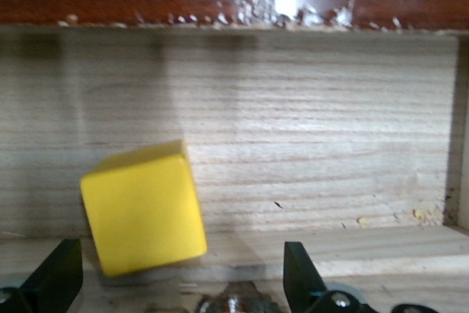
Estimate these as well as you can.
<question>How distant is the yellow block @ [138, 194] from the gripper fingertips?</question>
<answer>1.4 in</answer>
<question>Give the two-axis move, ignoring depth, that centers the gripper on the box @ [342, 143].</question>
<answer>Right 3.7 in, up 1.7 in</answer>
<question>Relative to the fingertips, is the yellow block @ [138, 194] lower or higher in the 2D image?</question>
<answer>Higher</answer>
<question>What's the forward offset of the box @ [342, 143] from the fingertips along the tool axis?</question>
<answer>2.0 in</answer>
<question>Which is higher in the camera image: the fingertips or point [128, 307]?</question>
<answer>The fingertips</answer>
